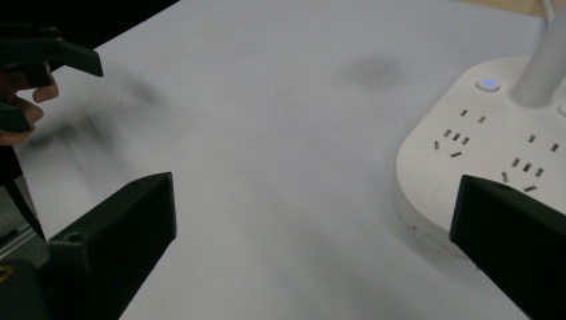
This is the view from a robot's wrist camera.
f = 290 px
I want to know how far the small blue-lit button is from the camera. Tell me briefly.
22.3 centimetres.

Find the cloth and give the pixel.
No cloth in view, so I can't say.

